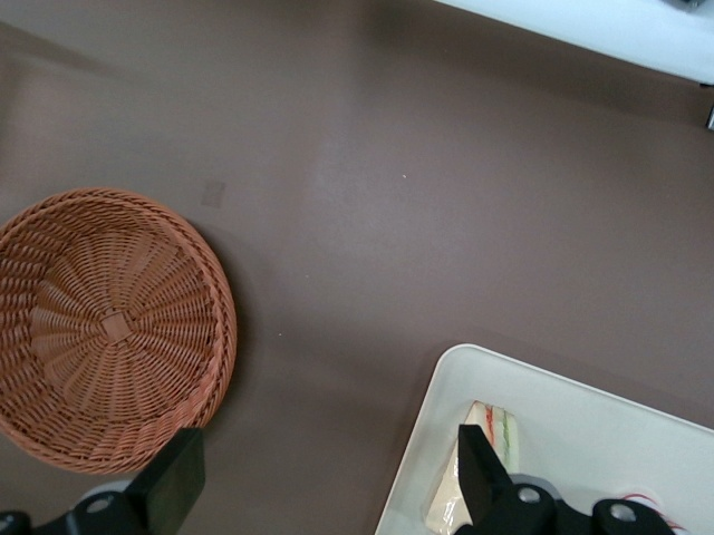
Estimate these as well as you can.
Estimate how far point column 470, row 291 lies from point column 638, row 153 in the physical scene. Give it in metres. 0.233
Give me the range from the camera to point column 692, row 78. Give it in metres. 0.454
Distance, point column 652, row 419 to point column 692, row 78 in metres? 0.363
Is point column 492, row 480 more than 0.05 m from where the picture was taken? Yes.
